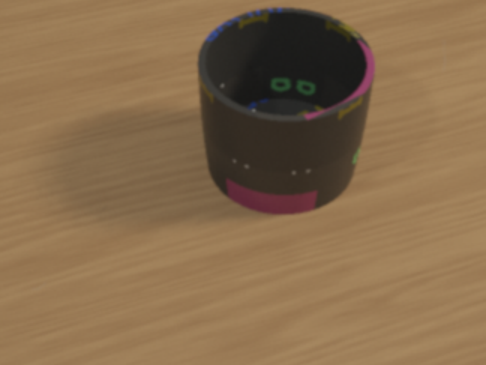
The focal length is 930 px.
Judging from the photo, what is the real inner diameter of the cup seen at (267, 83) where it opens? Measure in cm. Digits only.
4
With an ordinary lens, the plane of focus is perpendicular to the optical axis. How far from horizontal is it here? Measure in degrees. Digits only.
44
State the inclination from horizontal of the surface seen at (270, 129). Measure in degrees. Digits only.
90
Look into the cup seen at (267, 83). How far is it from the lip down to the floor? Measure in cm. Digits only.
3
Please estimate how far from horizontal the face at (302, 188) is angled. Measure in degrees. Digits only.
86
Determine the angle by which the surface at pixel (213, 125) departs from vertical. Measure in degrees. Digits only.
2
